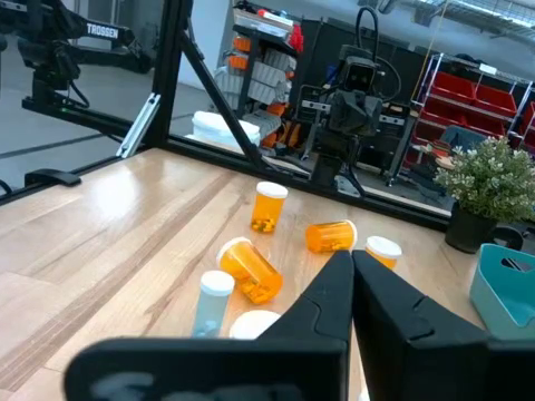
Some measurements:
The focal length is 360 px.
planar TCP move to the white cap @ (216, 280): 8.9 centimeters to the left and 10.5 centimeters down
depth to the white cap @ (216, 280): 29.0 centimeters
